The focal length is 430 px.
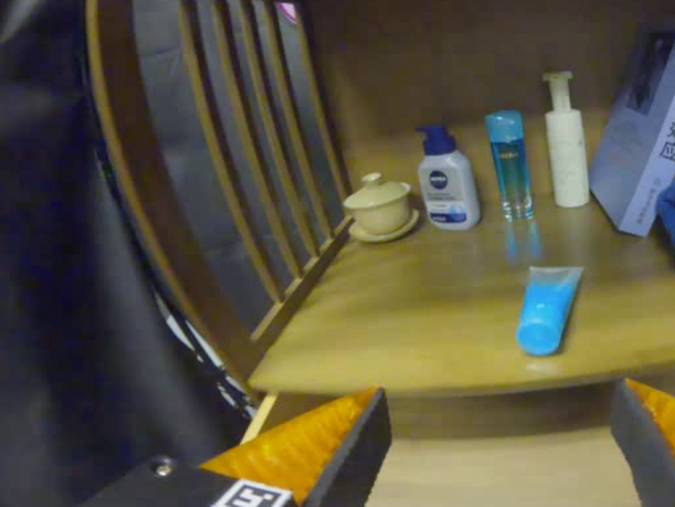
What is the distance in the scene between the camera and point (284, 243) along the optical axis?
446mm

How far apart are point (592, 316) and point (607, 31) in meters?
0.41

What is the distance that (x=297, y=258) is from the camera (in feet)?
1.51

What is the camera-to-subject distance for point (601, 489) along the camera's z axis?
25.1 cm

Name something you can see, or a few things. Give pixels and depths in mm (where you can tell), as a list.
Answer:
- blue tube [547,310]: 260 mm
- lidded ceramic cup [380,207]: 502 mm
- clear blue bottle [509,161]
- tall white pump bottle [567,140]: 426 mm

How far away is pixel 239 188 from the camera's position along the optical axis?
37.9 cm

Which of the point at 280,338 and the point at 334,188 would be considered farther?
the point at 334,188

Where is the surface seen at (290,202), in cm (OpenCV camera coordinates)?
(-5.4, -6.2, 47.7)

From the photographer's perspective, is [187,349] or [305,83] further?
[187,349]

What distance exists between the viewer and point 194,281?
315mm

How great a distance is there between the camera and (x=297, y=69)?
519 millimetres

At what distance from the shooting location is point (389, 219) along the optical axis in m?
0.51

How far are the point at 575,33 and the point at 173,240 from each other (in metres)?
0.50

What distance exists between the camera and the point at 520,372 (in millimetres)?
259

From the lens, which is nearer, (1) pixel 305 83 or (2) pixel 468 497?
(2) pixel 468 497

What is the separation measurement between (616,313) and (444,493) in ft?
0.75

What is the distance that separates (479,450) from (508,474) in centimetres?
4.0

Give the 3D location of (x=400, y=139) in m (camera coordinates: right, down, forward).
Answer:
(0.077, -0.173, 0.554)
